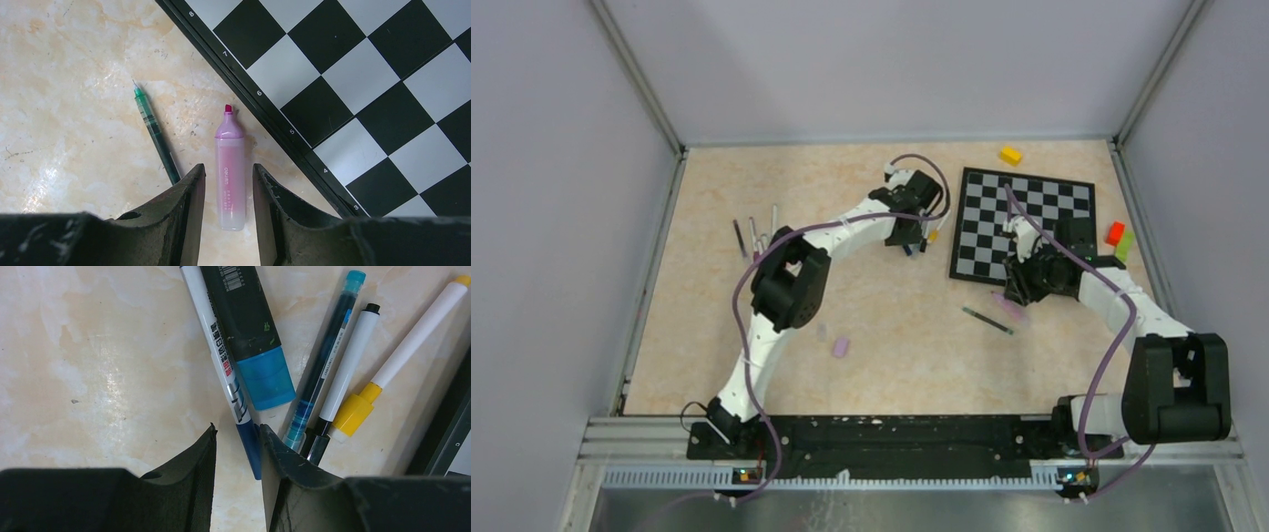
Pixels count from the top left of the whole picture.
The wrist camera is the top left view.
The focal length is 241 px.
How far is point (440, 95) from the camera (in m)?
0.153
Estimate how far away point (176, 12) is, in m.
0.163
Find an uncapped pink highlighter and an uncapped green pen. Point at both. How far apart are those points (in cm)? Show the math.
Uncapped pink highlighter: pixel (230, 183), depth ≈ 19.0 cm
Uncapped green pen: pixel (156, 133), depth ≈ 19.6 cm
Offset in the image plane ≈ 7.2 cm
Depth offset = 19.6 - 19.0 = 0.6 cm
Total distance = sqrt(offset in the image plane^2 + depth offset^2) = sqrt(7.2^2 + 0.6^2) = 7.2 cm
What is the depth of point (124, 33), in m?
0.190
